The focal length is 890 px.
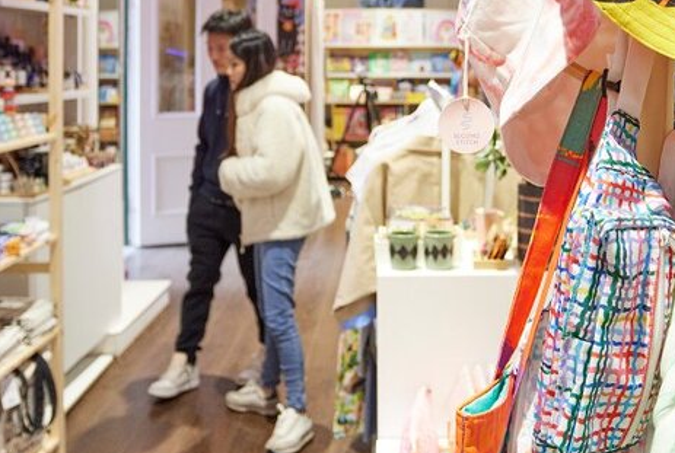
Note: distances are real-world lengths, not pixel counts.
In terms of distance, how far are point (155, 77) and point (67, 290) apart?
3.36 metres

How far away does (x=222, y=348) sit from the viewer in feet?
14.8

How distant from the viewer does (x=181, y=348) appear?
3.90 meters

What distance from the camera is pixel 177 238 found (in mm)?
7283

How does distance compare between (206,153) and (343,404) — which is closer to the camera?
(343,404)

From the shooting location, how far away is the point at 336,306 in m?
2.85

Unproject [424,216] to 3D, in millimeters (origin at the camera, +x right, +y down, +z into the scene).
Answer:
(233, -28, 2371)

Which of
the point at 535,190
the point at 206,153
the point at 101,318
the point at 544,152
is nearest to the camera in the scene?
the point at 544,152

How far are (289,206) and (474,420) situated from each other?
243 cm

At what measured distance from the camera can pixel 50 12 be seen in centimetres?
302

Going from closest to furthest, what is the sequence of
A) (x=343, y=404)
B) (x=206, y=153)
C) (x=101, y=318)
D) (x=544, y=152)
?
(x=544, y=152) < (x=343, y=404) < (x=206, y=153) < (x=101, y=318)

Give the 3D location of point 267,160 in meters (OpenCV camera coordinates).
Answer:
(-0.25, -0.24, 3.24)

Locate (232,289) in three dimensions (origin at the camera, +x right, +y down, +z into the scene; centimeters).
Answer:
(-65, 39, 575)

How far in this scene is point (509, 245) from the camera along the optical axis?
7.44 feet

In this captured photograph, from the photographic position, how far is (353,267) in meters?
2.75

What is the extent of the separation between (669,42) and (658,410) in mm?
336

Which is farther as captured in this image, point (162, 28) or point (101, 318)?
point (162, 28)

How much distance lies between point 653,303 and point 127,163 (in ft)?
21.4

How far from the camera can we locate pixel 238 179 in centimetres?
327

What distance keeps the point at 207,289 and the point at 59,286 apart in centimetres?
73

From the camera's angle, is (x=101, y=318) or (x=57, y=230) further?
(x=101, y=318)

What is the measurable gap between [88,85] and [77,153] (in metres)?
0.37

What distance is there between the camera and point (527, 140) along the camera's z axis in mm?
1100
